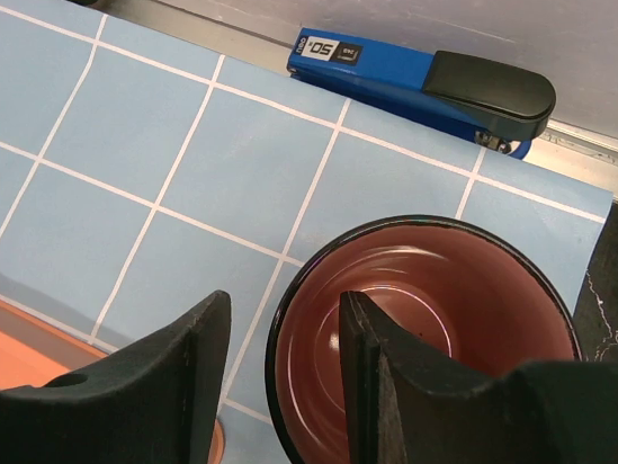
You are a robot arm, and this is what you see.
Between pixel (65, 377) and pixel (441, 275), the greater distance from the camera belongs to pixel (441, 275).
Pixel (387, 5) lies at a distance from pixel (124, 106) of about 6.5 inches.
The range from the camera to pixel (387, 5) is 9.4 inches.
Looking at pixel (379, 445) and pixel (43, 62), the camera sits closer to pixel (379, 445).
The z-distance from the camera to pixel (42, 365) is 8.0 inches.
